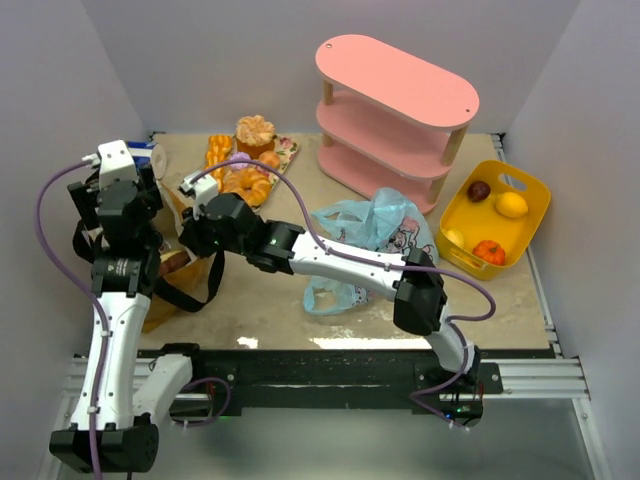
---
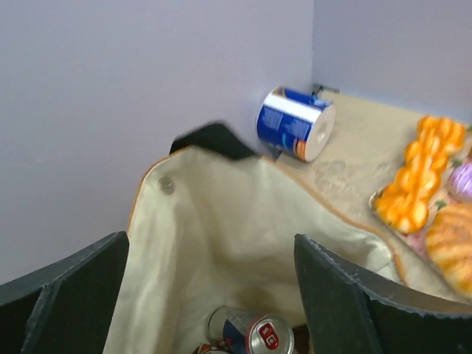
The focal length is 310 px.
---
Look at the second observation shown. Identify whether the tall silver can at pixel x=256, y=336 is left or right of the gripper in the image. right
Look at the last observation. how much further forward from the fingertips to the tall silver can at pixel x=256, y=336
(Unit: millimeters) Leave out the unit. 13
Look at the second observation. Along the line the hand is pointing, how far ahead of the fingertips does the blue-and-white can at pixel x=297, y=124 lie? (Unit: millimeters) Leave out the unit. 324
